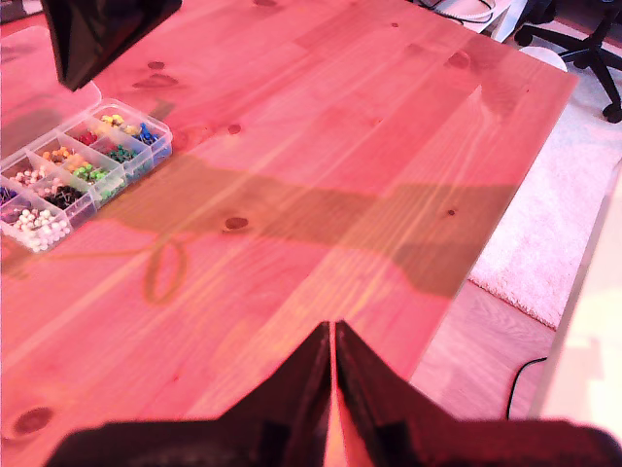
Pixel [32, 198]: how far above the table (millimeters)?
15 mm.
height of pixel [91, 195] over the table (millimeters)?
16 mm.
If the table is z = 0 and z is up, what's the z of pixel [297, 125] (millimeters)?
0 mm.
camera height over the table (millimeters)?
240 mm.
